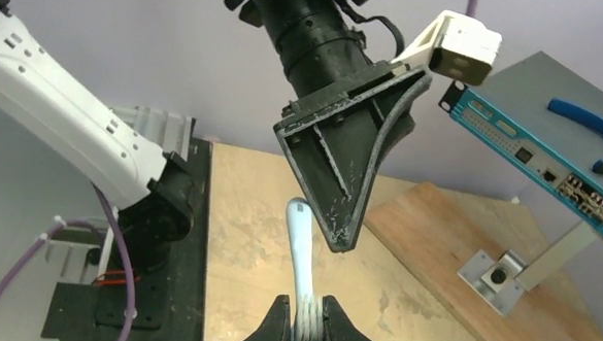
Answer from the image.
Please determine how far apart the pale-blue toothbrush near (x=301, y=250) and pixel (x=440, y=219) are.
Roughly 71.9 cm.
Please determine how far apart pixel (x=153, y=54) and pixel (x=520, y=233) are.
Roughly 76.9 cm.
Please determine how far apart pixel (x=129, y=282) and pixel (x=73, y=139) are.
Roughly 17.9 cm.
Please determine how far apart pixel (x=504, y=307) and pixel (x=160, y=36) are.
Roughly 68.3 cm.
